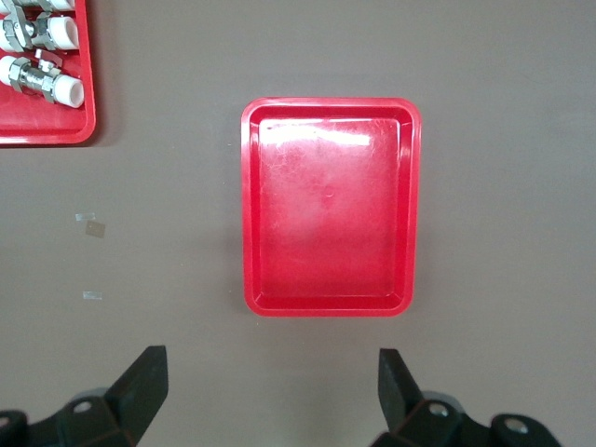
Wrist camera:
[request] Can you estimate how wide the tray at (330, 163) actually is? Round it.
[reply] roughly 0.26 m
